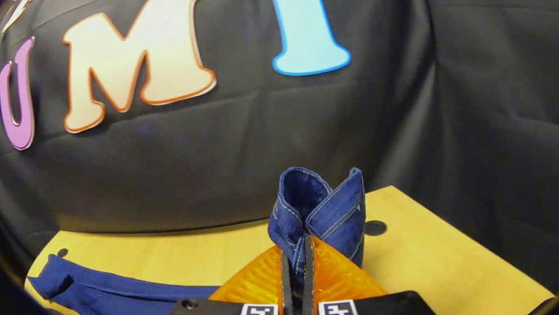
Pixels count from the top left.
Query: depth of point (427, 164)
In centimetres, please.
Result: 62.6 cm.
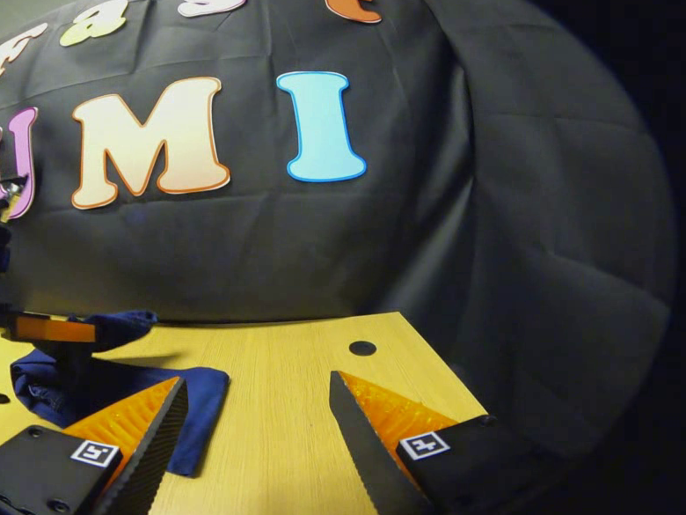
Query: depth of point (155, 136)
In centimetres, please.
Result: 44.7 cm.
